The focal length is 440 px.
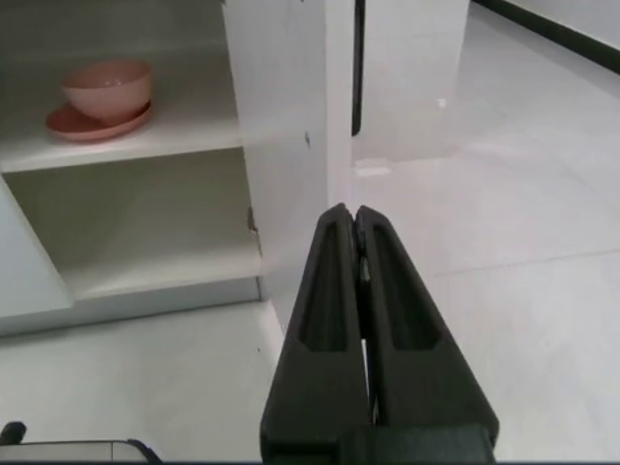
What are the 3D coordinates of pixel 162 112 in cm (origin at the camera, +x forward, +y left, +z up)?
(75.8, 25.6, 20.9)

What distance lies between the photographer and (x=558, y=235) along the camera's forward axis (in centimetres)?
106.4

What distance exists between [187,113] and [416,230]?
62.7 centimetres

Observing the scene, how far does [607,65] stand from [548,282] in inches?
52.24

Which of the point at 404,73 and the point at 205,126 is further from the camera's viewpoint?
the point at 404,73

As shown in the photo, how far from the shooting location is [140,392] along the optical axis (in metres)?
0.802

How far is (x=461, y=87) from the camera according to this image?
1660 millimetres

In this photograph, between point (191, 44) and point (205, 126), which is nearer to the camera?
point (205, 126)

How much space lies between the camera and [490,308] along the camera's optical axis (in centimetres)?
91.3

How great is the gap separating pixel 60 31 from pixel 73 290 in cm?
56.2

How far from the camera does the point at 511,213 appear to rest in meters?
1.133

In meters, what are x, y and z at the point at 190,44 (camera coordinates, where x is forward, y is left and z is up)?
(0.997, 0.274, 0.432)

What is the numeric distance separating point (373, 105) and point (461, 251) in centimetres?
50.5

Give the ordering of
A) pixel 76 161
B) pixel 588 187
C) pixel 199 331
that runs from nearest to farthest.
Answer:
1. pixel 76 161
2. pixel 199 331
3. pixel 588 187

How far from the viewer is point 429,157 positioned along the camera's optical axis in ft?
4.379

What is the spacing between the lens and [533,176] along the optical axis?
124.1cm

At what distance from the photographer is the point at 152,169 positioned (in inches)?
42.01

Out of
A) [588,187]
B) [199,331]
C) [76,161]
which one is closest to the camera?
[76,161]

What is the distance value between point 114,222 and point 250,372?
44.7 centimetres

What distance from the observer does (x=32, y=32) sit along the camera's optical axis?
3.058ft

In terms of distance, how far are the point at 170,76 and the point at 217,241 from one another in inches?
13.47

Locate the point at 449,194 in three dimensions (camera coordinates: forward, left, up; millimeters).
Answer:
(1199, -391, 105)

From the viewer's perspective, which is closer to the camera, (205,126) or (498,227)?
(205,126)
